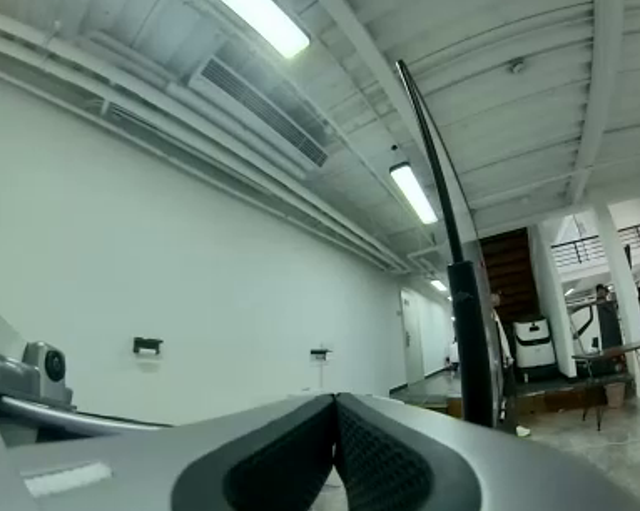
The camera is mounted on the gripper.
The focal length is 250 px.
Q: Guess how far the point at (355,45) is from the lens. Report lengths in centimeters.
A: 123.5 cm
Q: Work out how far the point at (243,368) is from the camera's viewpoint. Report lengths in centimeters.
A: 180.9 cm
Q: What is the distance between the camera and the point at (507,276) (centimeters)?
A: 385.4 cm
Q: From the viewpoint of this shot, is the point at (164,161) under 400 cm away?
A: Yes
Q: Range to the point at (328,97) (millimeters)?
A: 1702 mm
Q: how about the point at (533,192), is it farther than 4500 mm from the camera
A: No
